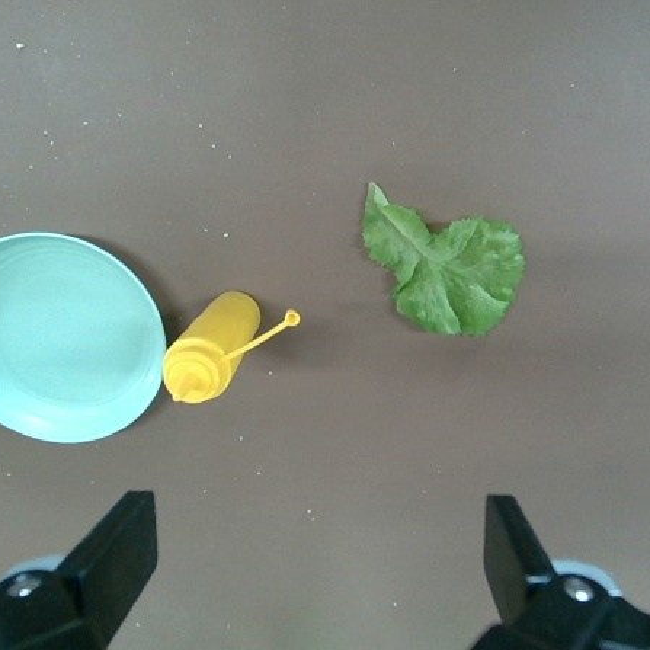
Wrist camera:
1. If the yellow squeeze bottle at 202,359 stays put and the leaf is nudged so they separate, which way is the leaf nudged, right or left, as the camera sees it?
A. right B. left
A.
2. After turning this image a quarter turn counterclockwise, is the yellow squeeze bottle at 202,359 above or below the leaf?
A. above B. below
B.
